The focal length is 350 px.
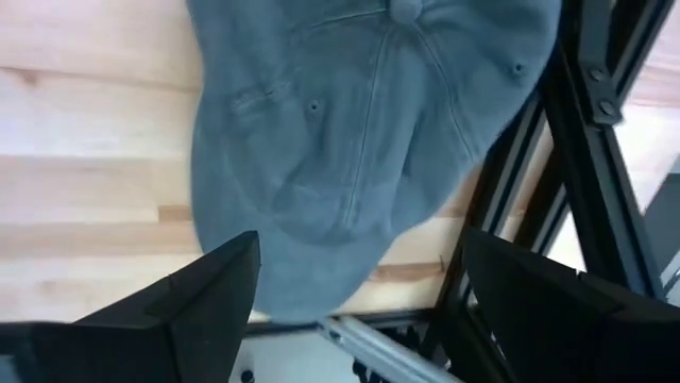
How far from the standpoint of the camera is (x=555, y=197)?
265mm

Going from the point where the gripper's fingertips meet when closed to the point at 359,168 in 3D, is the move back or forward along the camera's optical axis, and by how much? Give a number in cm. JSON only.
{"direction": "forward", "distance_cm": 8.8}

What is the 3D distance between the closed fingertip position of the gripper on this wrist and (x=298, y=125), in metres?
0.102

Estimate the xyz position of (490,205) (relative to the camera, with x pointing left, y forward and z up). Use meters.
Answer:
(-0.115, 0.258, -0.012)

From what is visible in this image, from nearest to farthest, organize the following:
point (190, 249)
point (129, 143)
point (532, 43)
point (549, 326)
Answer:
point (549, 326), point (532, 43), point (129, 143), point (190, 249)

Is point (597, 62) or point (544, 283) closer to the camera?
point (544, 283)

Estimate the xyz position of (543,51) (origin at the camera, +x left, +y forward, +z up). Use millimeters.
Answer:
(-98, 163, 66)

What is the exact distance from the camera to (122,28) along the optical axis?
16.7 cm

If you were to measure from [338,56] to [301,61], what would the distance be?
0.020 m

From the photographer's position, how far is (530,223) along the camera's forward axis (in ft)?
0.924

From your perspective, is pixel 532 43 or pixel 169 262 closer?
pixel 532 43

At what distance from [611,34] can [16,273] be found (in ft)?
1.339

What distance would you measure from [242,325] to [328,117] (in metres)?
0.128

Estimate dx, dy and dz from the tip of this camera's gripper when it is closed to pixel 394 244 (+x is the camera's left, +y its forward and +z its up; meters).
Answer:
(-0.035, 0.167, -0.025)

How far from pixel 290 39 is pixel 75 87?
113 mm

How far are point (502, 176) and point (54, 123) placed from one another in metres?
0.278

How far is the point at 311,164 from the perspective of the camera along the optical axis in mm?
196

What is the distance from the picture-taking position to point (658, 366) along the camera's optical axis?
0.051 m

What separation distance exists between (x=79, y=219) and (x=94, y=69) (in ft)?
0.306

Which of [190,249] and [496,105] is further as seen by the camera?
[190,249]

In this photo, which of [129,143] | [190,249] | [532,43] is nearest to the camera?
[532,43]

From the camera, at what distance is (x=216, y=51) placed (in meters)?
0.169

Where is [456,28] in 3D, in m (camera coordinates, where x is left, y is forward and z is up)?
(-0.061, 0.177, 0.083)

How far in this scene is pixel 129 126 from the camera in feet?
0.623

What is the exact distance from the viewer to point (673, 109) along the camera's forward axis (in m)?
0.265

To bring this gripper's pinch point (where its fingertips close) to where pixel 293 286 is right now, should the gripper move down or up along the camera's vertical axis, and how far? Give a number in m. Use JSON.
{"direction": "down", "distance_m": 0.049}

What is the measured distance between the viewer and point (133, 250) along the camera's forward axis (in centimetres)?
22.8
